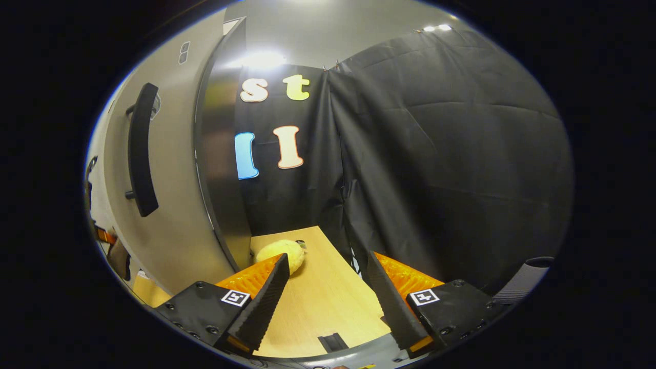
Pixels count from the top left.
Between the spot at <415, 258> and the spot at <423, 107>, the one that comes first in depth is the spot at <423, 107>.
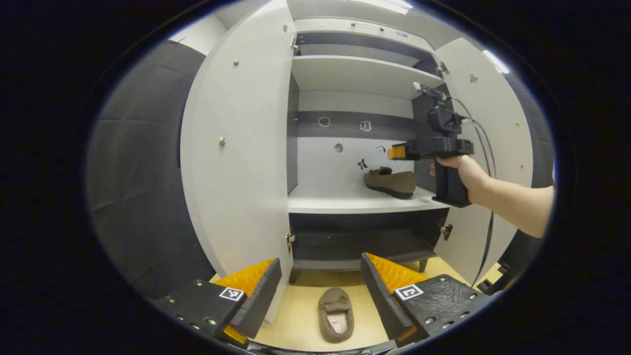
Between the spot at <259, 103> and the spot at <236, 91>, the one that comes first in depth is the spot at <236, 91>.
